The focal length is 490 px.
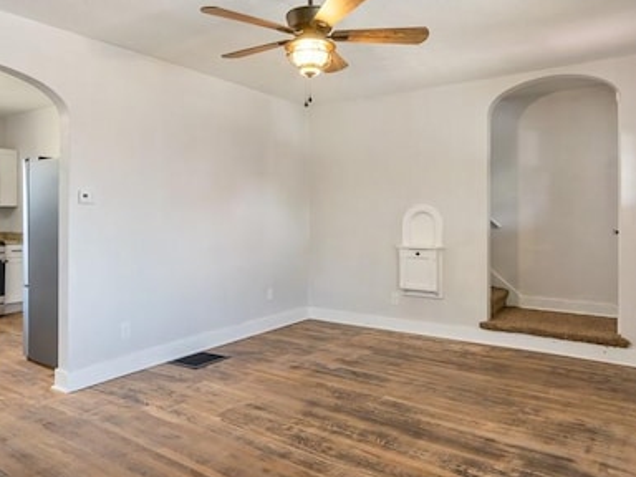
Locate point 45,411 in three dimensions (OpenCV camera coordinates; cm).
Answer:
(-179, 113, 316)

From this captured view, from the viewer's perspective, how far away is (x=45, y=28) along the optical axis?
3.27 metres

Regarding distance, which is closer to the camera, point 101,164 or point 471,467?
point 471,467

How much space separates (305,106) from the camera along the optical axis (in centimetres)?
592

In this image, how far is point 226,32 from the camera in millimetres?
3432

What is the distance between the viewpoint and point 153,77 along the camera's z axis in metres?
4.06

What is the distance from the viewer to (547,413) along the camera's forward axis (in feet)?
10.8

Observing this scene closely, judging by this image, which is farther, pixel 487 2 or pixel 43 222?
pixel 43 222

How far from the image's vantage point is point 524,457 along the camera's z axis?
2671 millimetres

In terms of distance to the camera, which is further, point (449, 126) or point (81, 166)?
point (449, 126)

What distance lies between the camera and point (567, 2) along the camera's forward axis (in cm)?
309

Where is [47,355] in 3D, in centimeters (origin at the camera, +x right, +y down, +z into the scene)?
(-231, 99, 408)

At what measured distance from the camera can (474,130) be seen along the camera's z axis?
498 cm

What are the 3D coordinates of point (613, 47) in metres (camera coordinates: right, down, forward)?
(2.34, -1.53, 3.99)

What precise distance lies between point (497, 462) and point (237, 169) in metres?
3.51

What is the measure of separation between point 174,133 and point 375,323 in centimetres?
303

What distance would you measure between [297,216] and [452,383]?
2822 mm

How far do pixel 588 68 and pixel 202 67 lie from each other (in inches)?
134

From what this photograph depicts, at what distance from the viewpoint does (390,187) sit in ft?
18.1

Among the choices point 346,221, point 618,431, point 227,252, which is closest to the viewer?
point 618,431

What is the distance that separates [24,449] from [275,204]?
3.50 metres

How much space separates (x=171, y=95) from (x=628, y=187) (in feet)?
13.2

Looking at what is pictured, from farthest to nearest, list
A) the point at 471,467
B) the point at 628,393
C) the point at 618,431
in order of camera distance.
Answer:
the point at 628,393
the point at 618,431
the point at 471,467
